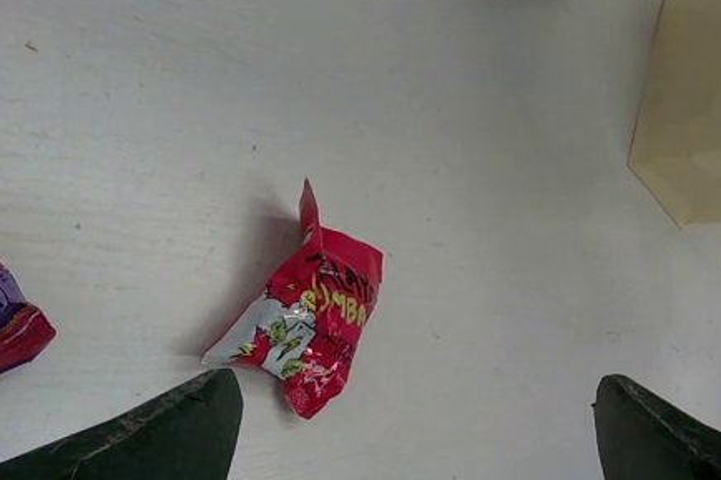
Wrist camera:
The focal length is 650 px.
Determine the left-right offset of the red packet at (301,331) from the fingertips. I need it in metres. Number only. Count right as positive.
-0.056
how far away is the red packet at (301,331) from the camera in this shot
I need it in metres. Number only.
0.291
